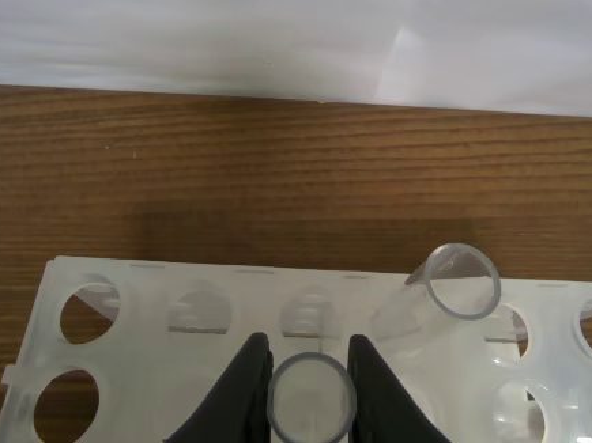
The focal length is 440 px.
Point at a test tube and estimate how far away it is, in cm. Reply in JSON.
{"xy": [312, 394], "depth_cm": 7.9}
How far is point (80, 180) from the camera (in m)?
0.241
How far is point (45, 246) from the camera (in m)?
0.222
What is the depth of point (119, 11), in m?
0.223
